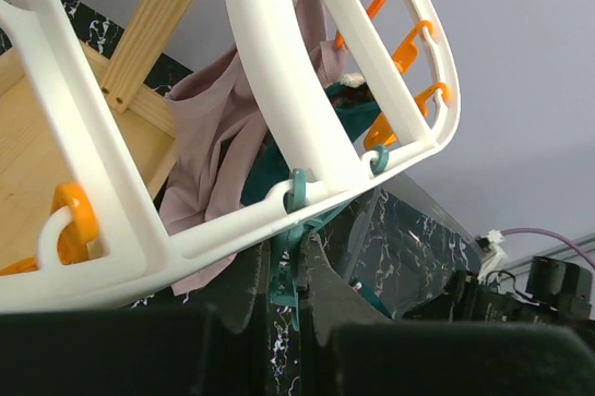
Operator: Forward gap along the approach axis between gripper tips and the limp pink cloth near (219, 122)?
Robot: 28.5 cm.
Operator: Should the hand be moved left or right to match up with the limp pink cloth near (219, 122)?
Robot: Left.
